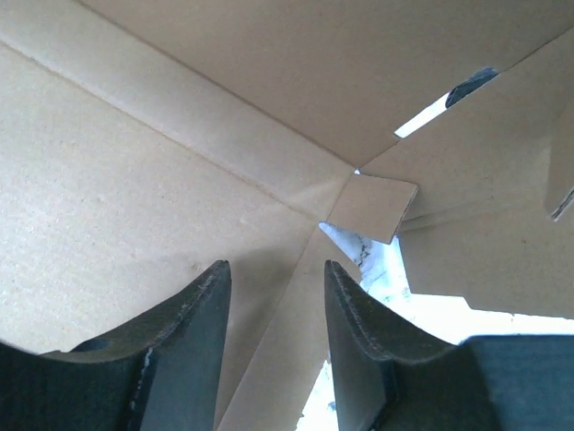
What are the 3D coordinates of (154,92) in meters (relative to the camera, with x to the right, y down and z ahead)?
(-0.057, -0.053, 0.173)

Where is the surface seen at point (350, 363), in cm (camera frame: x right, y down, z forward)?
(1.2, 2.9, 7.7)

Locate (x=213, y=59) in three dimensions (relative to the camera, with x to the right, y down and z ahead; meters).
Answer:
(-0.030, -0.064, 0.164)

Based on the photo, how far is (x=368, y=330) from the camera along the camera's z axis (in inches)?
3.19

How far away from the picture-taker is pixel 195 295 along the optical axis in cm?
10.6

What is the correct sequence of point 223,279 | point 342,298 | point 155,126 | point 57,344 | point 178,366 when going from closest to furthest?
point 178,366 < point 342,298 < point 223,279 < point 57,344 < point 155,126

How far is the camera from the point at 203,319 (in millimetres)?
99

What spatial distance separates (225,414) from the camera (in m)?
0.160

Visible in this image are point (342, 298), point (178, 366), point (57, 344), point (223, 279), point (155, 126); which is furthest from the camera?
point (155, 126)

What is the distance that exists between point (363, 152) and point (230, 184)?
5.9 cm

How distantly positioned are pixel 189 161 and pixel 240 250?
44 mm

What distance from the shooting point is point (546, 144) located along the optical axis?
10.2 cm

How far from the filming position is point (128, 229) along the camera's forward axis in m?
0.163

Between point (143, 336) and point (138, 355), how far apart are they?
0.68 inches

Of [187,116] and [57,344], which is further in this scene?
[187,116]

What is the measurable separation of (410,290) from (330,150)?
0.075 metres

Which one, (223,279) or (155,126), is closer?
(223,279)

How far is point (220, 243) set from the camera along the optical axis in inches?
6.75

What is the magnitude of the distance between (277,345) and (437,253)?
7.7 cm

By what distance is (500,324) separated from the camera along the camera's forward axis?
0.647 ft

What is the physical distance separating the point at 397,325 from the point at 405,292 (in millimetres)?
107

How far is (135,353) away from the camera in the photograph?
65 millimetres

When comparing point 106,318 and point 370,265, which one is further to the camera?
point 370,265
